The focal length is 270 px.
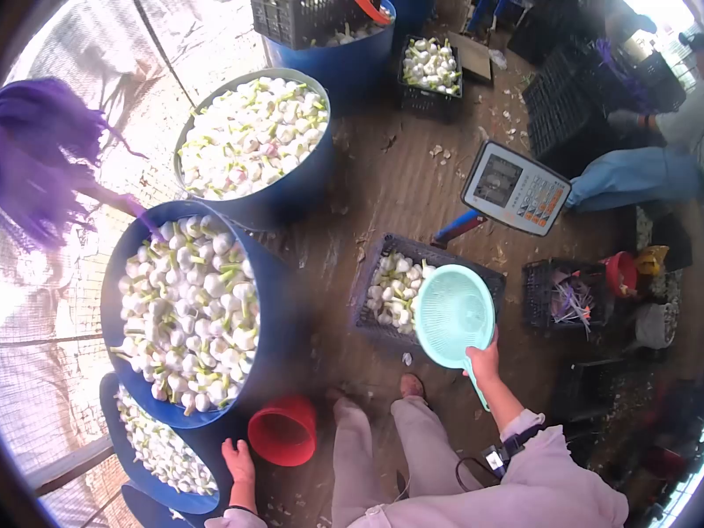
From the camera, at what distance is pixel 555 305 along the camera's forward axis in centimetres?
97.6

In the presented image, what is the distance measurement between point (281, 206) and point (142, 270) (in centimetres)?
63.8

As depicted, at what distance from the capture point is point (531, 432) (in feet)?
0.96

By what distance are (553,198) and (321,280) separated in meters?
0.85

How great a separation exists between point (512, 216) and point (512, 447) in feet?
1.53

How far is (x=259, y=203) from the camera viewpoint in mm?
1098

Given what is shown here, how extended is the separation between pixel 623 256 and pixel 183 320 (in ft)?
6.46

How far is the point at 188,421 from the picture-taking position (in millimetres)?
577

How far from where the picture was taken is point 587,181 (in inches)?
35.45

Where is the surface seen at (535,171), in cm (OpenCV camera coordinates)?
(38.2, -19.2, 44.5)

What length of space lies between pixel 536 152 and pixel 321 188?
1167 mm

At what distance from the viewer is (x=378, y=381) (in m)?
1.02

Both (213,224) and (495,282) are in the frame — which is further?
(495,282)

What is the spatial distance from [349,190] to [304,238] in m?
0.28

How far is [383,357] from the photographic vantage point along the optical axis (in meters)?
1.01

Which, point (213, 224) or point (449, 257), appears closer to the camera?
point (213, 224)

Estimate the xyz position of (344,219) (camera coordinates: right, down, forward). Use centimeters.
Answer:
(-3.3, -18.5, 111.3)

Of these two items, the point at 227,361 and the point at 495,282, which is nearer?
the point at 227,361

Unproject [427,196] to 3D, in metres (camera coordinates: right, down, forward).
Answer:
(0.329, -0.294, 1.129)

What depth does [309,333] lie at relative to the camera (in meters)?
1.03

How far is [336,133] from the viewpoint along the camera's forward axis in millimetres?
1153
